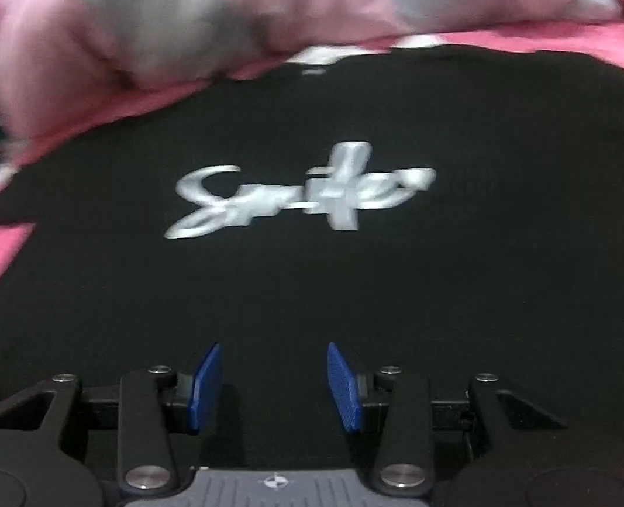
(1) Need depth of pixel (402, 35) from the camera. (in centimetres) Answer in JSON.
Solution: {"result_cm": 46.3}
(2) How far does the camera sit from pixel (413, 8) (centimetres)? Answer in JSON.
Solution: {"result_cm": 43.9}
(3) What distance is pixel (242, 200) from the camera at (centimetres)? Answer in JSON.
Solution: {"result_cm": 29.2}
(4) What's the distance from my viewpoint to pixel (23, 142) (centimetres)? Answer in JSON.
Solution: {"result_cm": 53.6}
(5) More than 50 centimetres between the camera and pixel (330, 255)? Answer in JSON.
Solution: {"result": false}
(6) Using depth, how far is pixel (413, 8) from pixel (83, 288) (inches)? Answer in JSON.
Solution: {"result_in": 17.3}
